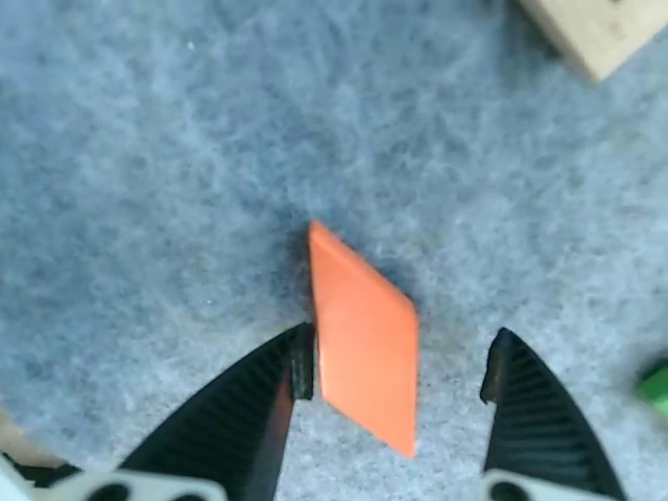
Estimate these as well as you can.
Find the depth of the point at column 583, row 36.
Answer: 3.5 inches
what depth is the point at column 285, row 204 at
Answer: 4.3 inches
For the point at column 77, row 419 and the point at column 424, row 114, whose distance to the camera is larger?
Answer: the point at column 77, row 419
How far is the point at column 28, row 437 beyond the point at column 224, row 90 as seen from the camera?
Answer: 1.4 inches
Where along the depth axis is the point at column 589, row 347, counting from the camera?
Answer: 5.0 inches
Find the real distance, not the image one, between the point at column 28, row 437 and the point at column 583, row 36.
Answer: 6.8 inches
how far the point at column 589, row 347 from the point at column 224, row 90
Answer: 4.4 inches
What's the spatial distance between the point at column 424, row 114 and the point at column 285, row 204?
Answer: 1.5 inches
